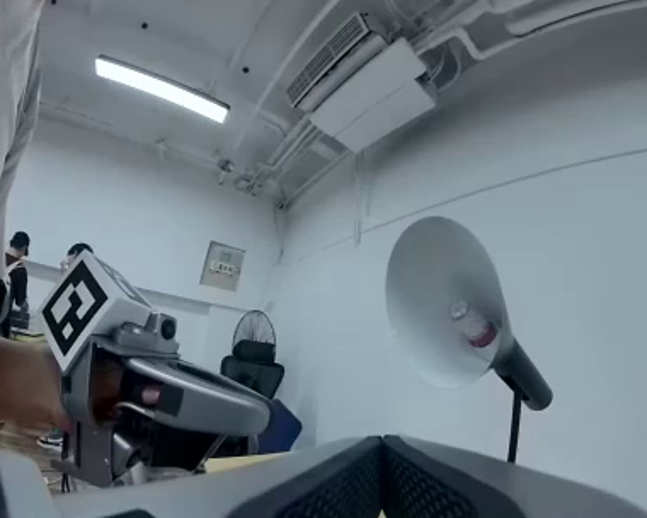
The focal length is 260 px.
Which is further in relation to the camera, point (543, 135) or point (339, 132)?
point (339, 132)

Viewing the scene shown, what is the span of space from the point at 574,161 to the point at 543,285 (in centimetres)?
65.7

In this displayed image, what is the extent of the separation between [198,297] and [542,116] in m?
3.52

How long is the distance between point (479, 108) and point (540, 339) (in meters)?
1.59

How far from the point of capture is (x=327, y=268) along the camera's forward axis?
236.7 centimetres

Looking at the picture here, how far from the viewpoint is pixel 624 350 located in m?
0.47

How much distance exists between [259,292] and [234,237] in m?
0.76

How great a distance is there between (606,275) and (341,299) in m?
1.72

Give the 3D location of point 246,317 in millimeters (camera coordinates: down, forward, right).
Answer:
(604, 2748, -843)

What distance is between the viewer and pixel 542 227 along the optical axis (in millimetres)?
918

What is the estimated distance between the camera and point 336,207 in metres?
2.63

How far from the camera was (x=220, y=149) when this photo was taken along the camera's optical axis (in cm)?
295.0

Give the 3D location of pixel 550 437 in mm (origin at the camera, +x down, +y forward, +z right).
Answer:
(652, 571, 836)

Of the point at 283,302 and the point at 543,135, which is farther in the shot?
the point at 283,302

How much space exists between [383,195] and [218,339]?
98.43 inches

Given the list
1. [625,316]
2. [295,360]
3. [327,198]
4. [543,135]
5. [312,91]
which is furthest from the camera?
[327,198]

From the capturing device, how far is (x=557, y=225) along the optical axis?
0.86m

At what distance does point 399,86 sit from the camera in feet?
5.08

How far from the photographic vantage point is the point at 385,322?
1.55m

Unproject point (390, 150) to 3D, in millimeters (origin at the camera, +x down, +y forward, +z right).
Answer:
(-963, 2187, 550)

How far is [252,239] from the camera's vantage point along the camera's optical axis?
3.50 m

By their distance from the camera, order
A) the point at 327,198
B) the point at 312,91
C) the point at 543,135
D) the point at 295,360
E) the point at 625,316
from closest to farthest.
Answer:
the point at 625,316 → the point at 543,135 → the point at 312,91 → the point at 295,360 → the point at 327,198

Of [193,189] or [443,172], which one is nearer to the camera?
[443,172]
